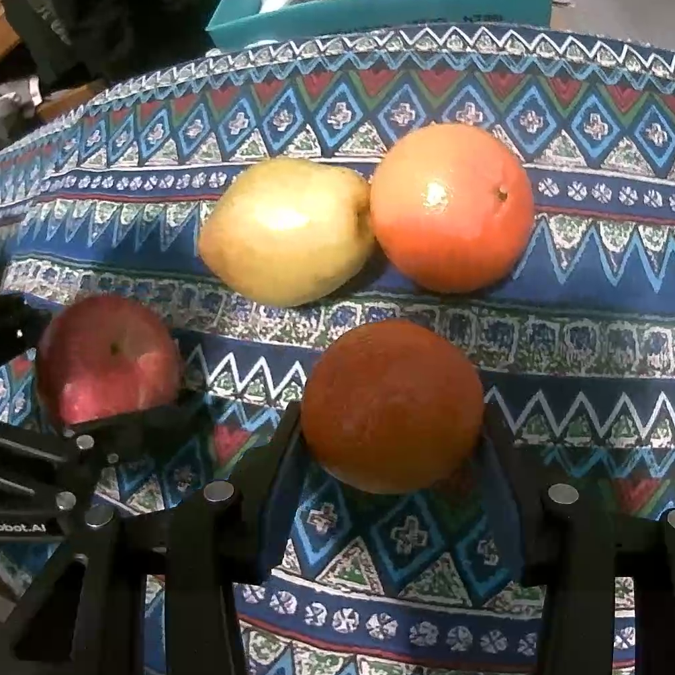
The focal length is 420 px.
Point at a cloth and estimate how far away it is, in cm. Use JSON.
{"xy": [643, 279], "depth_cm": 16.4}
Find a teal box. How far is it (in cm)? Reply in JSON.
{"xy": [381, 13], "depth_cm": 31.5}
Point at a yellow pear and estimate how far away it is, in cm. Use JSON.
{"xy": [289, 239], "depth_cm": 14.8}
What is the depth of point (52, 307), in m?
0.208
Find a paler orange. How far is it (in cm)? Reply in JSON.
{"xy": [451, 215], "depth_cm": 13.5}
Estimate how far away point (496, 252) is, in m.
0.141
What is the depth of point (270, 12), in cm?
30.9
